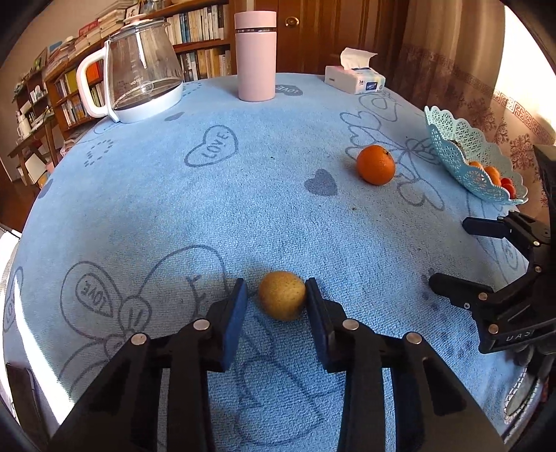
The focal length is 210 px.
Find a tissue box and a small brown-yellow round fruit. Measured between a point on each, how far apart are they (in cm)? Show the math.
Tissue box: at (350, 80), depth: about 35.1 cm
Small brown-yellow round fruit: at (280, 289), depth: about 10.7 cm
Gap in the image plane: about 37.6 cm
Depth gap = 35.1 - 10.7 = 24.4 cm
Straight-line distance = sqrt(gap in the image plane^2 + depth gap^2) = sqrt(37.6^2 + 24.4^2) = 44.8 cm
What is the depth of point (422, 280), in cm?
13.0
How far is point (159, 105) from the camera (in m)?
0.28
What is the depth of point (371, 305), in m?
0.12
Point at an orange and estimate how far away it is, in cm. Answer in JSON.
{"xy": [375, 162], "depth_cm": 17.3}
